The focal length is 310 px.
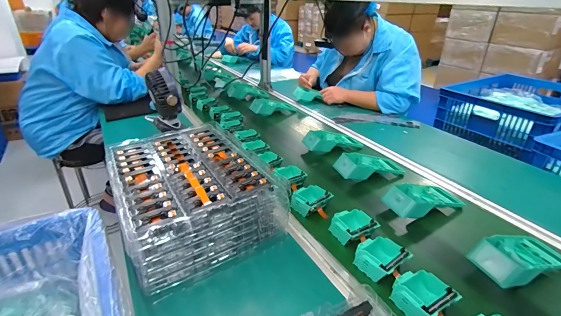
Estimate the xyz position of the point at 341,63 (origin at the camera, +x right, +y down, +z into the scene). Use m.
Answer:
(0.298, -0.461, 1.526)

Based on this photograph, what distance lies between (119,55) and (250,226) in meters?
1.221

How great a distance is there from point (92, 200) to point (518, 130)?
224.5 centimetres

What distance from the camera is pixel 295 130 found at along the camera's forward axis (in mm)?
1321

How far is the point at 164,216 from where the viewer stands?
502mm

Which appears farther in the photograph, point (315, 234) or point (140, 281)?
point (315, 234)

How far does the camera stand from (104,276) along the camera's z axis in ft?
1.545

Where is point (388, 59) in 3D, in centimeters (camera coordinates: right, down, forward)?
(46.7, -42.5, 135.3)

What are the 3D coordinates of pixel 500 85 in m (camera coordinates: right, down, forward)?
(1.358, -0.445, 1.932)

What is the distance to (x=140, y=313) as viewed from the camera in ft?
1.614

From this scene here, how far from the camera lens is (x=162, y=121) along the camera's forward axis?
1.011m

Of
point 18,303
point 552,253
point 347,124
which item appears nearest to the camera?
point 18,303

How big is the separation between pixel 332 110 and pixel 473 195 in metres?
0.712

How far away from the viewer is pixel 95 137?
1.419 metres

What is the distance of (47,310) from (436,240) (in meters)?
0.747

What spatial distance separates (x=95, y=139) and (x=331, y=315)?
1393 mm

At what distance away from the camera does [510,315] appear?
0.499 meters

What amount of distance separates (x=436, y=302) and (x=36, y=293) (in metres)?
0.664

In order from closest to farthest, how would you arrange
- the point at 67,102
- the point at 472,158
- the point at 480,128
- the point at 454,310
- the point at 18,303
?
the point at 454,310
the point at 18,303
the point at 472,158
the point at 67,102
the point at 480,128

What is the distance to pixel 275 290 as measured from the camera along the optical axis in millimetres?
541

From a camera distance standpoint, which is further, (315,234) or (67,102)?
(67,102)

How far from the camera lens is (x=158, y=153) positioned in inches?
27.46

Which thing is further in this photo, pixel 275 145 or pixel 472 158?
pixel 275 145
